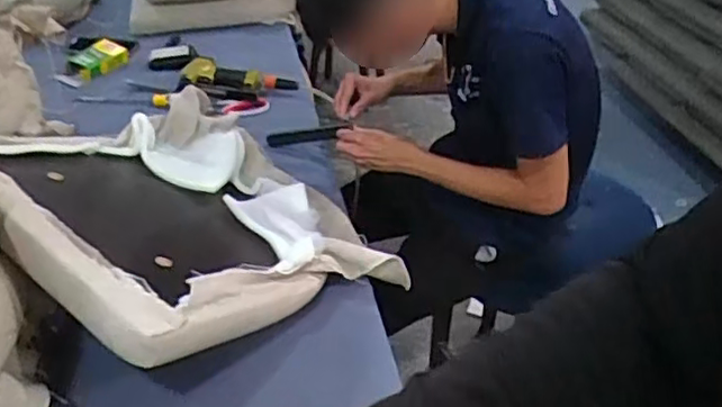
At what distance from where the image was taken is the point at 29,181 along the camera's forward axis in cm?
92.9

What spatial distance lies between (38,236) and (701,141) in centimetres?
211.0

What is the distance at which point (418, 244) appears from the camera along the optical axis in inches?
50.15

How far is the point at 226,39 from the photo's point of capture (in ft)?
6.208

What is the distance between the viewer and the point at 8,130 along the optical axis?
1114mm

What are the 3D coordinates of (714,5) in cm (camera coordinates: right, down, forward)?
(108.8, -61.1, 225.1)

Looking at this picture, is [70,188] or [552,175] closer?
[70,188]

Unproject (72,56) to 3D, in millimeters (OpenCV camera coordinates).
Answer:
(-670, -341, 1646)

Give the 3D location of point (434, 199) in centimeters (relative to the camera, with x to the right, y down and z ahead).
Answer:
(12.7, -0.7, 124.2)

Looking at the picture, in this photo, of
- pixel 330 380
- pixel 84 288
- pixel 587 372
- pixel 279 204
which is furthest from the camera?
pixel 279 204

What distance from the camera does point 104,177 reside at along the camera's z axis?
1.026 metres

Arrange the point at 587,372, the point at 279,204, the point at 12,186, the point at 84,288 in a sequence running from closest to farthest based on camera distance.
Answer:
1. the point at 587,372
2. the point at 84,288
3. the point at 12,186
4. the point at 279,204

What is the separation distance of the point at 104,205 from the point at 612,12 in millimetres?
1828

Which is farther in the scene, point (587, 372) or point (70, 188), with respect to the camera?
point (70, 188)

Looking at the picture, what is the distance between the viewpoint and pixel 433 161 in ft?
4.016

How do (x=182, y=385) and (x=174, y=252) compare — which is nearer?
(x=182, y=385)

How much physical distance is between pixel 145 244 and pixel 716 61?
1.817 meters

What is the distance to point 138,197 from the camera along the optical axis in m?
1.032

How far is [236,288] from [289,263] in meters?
0.125

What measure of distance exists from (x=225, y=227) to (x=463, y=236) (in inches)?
17.55

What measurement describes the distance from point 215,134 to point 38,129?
0.332 m

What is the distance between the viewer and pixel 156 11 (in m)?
1.895

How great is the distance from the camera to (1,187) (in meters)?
0.836
